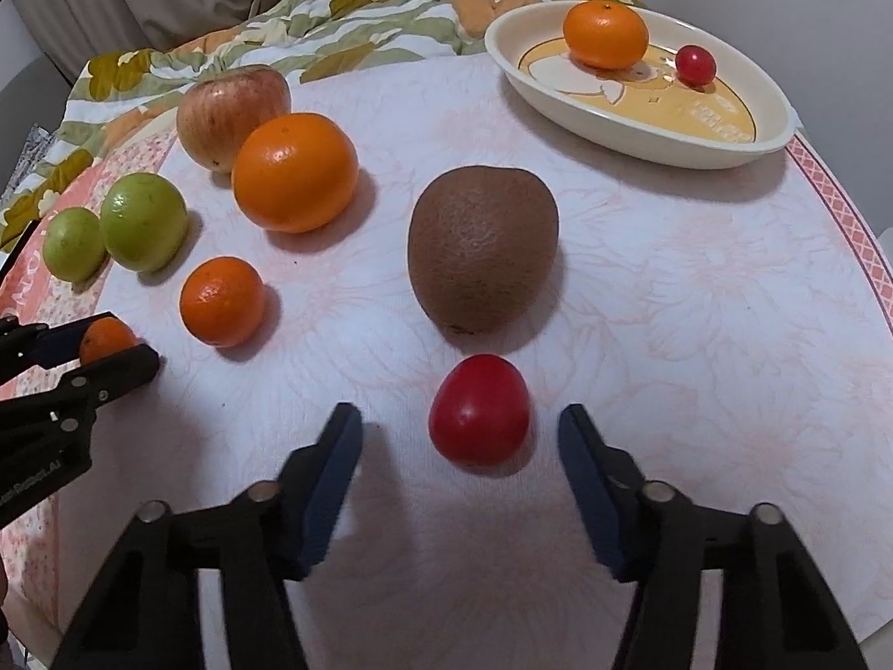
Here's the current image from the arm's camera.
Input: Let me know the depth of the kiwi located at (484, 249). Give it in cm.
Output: About 12.1 cm.
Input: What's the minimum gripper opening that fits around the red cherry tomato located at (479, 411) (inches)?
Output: About 1.2 in.
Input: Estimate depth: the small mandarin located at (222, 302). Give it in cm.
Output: About 13.1 cm.
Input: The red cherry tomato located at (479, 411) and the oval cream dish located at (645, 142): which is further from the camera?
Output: The oval cream dish.
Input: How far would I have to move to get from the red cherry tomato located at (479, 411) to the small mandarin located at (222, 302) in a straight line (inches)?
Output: About 4.0 in.
